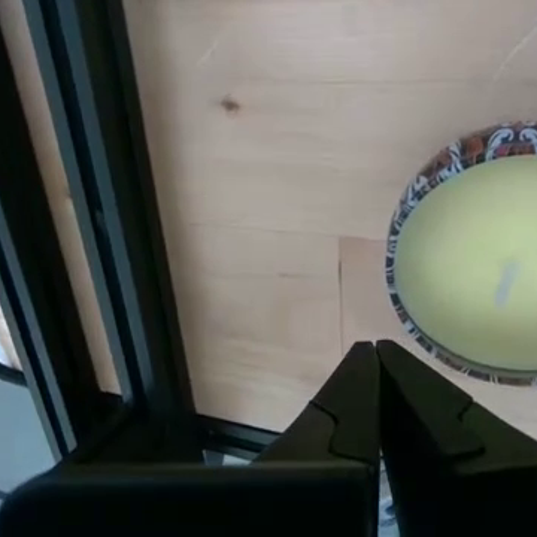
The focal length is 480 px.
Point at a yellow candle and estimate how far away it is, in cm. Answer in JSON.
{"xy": [525, 249], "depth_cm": 10.6}
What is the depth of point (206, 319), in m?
0.20
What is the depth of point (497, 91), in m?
0.13
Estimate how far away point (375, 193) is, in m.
0.15
